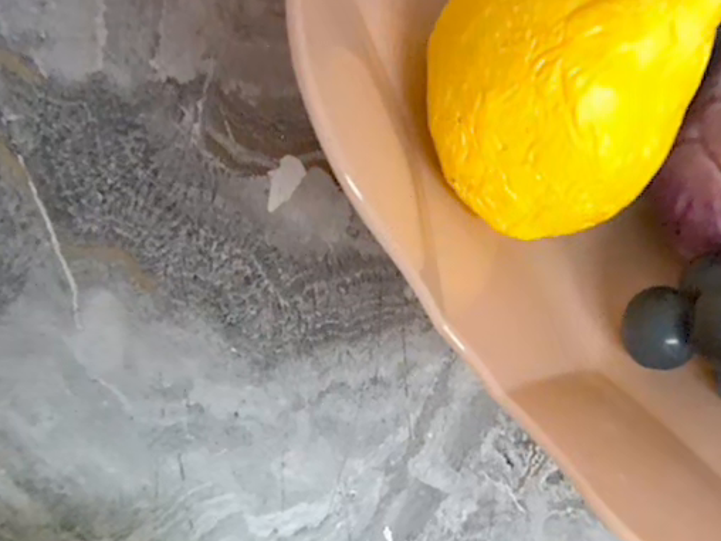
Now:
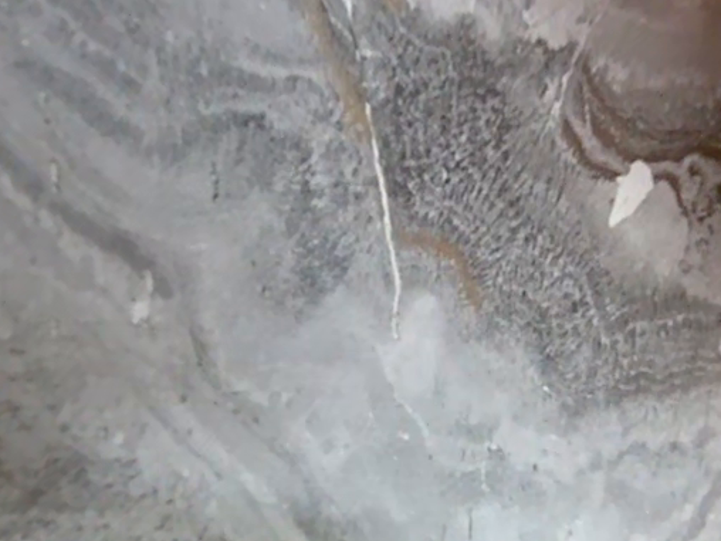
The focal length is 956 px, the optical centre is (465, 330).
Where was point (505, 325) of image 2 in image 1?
[183, 304]
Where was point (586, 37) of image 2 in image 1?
[214, 68]
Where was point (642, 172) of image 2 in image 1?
[292, 164]
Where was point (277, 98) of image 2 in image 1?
out of view
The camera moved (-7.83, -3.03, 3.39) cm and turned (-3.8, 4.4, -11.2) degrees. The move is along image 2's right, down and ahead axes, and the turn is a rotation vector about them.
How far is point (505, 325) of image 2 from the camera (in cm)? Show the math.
Match in image 1: (183, 304)
Lens distortion: small
Corrected for the turn = (183, 304) rotated by (3.8, -4.4, 11.2) degrees = (117, 176)
Disparity in x = 117 - 505 = -388 px
Pixels from centre = 117 - 465 = -348 px
Depth = (focal length · move right - pixels from centre · move ahead) / disparity = (956 · (-7.83) - (-348) · 3.39) / (-388) = (-7485.48 - (-1179.72)) / (-388) = -6305.76 / (-388) = 16.3 cm
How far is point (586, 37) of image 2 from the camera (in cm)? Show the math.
Match in image 1: (214, 68)
Lens distortion: small, but non-square pixels can throw off triangulation
Estimated depth ≈ 16.4 cm
